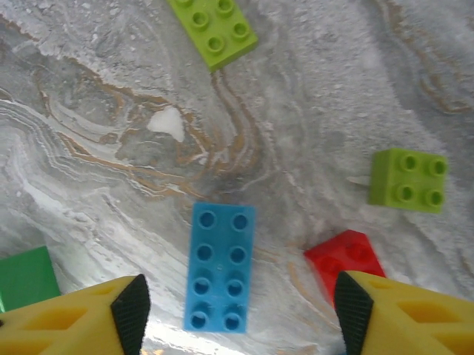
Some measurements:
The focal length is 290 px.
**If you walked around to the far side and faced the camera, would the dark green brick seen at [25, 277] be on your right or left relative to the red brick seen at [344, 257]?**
right

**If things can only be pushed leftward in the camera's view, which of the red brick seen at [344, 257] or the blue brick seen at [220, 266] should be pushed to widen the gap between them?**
the blue brick

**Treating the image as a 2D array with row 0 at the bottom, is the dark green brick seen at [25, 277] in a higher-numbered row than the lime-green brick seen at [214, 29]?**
no

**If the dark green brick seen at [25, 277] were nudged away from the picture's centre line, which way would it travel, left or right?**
left

